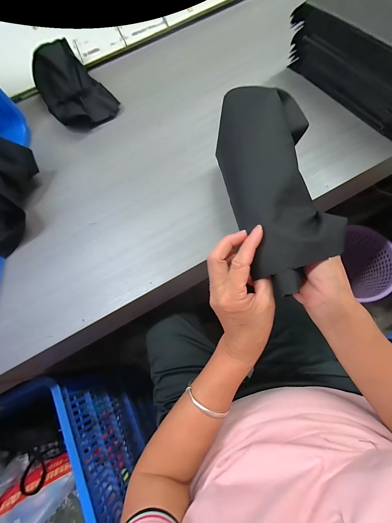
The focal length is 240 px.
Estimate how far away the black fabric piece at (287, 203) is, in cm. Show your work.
Endpoints: (237, 87), (298, 291)
Actual span ~ 28.5 cm
Span in the image = sqrt((298 - 237)**2 + (291 - 87)**2) = 213 px
Depth = focal length * actual span / span in the image = 240 * 28.5 / 213 = 32.1 cm
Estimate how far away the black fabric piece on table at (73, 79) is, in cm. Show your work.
Endpoints: (37, 48), (101, 124)
Actual span ~ 21.9 cm
Span in the image = sqrt((101 - 37)**2 + (124 - 48)**2) = 99 px
Depth = focal length * actual span / span in the image = 240 * 21.9 / 99 = 53.1 cm
